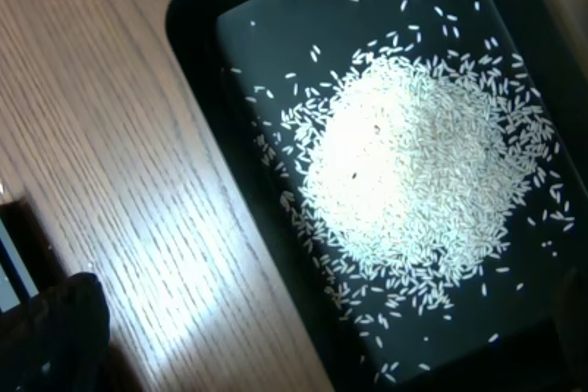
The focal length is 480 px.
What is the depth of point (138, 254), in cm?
29.5
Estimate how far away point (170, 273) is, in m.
0.29
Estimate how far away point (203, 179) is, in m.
0.29
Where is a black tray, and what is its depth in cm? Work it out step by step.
Position in the image: (263, 8)
Endpoints: (264, 237), (583, 79)
Span in pixels = √((583 − 264)² + (237 − 79)²) = 356 px
Physical span ≈ 19.5 cm
Distance = focal length × physical span ÷ span in pixels = 480 × 19.5 ÷ 356 = 26.3 cm
